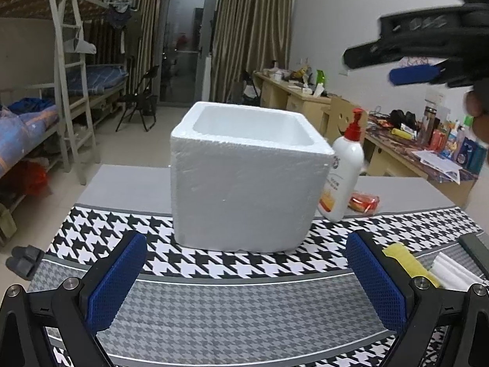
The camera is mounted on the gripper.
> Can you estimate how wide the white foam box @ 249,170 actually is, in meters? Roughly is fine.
~0.17 meters.
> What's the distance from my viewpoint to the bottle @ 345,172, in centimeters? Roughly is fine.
~36 centimeters.
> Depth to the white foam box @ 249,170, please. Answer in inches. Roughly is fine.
~10 inches.
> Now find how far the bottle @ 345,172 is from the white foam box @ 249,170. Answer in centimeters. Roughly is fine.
~19 centimeters.
